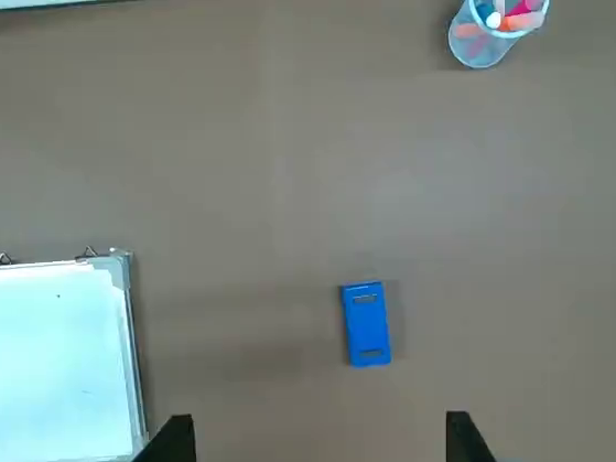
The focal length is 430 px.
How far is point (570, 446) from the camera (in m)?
0.596
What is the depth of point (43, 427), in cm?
59.1
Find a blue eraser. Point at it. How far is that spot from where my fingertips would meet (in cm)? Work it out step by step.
Where the fingertips would meet: at (324, 415), depth ≈ 15.6 cm
Blue eraser: at (364, 297), depth ≈ 54.8 cm
Forward = object depth − fingertip depth = 54.8 − 15.6 = 39.2 cm
Right of the fingertips ≈ 3.0 cm
Down from the fingertips ≈ -1.4 cm
Total distance = √(forward² + right² + down²) = √(39.2² + 3.0² + (-1.4)²) = 39.3 cm
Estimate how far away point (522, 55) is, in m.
0.557
